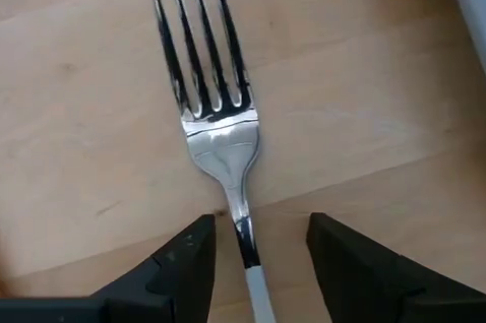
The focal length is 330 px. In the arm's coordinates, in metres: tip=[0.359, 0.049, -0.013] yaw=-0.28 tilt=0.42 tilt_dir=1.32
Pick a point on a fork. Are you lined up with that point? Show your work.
Fork: pixel (219, 110)
Going straight down, the gripper lands at: (260, 232)
Offset right in the picture ≈ -0.014 m
Offset up in the picture ≈ 0.040 m
Picture right, in the arm's axes = (cos(yaw), sin(yaw)) = (cos(-0.28), sin(-0.28)) = (0.961, -0.276)
Picture up, in the arm's axes = (-sin(yaw), cos(yaw)) = (0.276, 0.961)
Move = offset right × picture right + offset up × picture up = -0.014 × (0.961, -0.276) + 0.040 × (0.276, 0.961) = (-0.002, 0.042) m
Goal = tip + move = (0.359, 0.049) + (-0.002, 0.042) = (0.357, 0.091) m
Length of the move = √((-0.002)² + 0.042²) = 0.042 m
Lined up (within 0.02 m)? 0.042 ≥ 0.02, so no
